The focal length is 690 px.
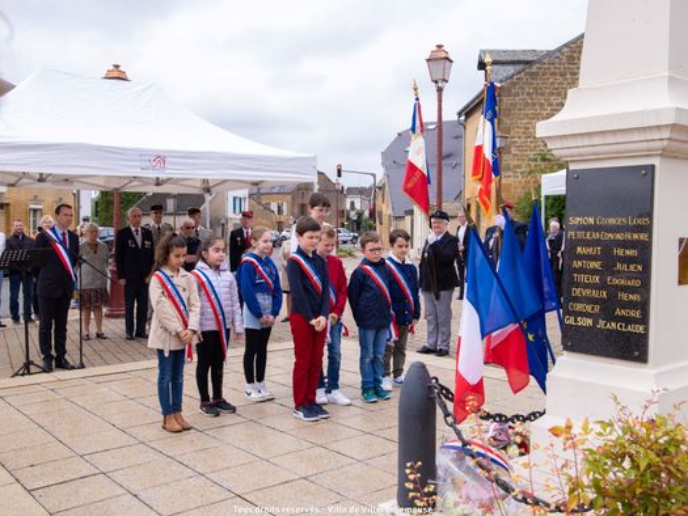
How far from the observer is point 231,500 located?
447cm

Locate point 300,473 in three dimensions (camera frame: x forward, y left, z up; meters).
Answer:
(4.98, 0.31, -1.57)

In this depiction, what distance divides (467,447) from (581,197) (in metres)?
1.53

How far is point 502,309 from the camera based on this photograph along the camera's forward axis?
14.8 feet

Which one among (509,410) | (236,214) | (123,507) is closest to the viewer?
(123,507)

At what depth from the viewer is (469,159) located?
126ft

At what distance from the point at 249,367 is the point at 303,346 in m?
1.02

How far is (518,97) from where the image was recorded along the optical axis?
28.2 meters

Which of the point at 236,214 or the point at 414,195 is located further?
the point at 236,214

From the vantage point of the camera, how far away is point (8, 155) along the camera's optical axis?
8.46 metres

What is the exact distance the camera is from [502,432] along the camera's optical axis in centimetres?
449

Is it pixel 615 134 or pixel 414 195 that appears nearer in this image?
pixel 615 134

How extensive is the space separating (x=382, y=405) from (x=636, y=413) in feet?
11.8

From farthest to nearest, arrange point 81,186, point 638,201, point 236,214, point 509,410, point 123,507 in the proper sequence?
point 236,214 → point 81,186 → point 509,410 → point 123,507 → point 638,201

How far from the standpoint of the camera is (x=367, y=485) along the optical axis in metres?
4.76

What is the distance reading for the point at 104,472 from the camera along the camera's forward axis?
4984mm

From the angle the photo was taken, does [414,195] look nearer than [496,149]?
No

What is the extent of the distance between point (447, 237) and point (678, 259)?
6374 millimetres

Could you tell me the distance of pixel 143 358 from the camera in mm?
9518

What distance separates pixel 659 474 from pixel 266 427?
13.9 feet

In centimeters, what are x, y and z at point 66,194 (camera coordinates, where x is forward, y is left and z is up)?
(4083, 1666, 381)

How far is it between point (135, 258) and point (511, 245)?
7.73 m

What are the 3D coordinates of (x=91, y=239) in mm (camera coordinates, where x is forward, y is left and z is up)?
(11145, 4139, 311)
